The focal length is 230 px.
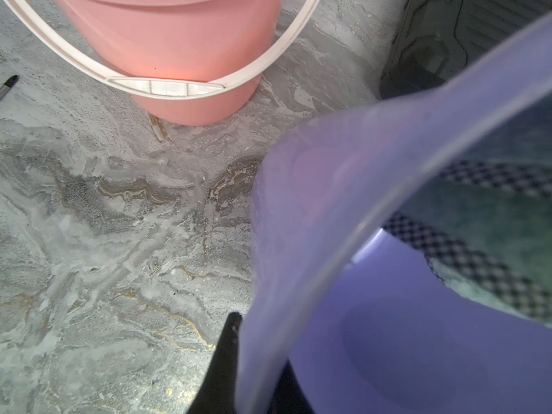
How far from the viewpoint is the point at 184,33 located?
0.124 meters

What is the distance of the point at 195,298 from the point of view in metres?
0.229

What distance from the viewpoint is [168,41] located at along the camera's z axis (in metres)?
0.127

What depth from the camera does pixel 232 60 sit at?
0.520 feet

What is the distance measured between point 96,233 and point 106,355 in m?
0.109

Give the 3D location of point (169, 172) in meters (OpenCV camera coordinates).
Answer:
(-0.119, -0.036, 0.244)

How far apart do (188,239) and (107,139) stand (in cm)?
14.0

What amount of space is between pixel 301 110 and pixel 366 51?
0.418 feet

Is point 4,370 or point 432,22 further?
point 432,22

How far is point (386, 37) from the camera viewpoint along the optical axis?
328 millimetres

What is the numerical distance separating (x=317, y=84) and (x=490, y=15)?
0.188m

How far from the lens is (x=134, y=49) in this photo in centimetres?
13.1

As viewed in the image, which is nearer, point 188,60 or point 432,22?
point 188,60

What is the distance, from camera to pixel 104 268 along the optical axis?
0.221 meters

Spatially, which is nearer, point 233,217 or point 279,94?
point 233,217

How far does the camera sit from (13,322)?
20.1cm

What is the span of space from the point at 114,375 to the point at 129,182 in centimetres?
17.3

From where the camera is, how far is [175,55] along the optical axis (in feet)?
0.452

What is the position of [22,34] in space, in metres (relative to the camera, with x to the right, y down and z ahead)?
(-0.285, -0.182, 0.223)

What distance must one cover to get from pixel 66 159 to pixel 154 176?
95mm

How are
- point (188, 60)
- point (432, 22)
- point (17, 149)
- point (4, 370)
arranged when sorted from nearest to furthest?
1. point (188, 60)
2. point (4, 370)
3. point (17, 149)
4. point (432, 22)

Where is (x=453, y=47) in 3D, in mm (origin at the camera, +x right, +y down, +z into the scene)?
(181, -154, 253)

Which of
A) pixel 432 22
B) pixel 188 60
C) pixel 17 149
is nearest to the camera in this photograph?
pixel 188 60
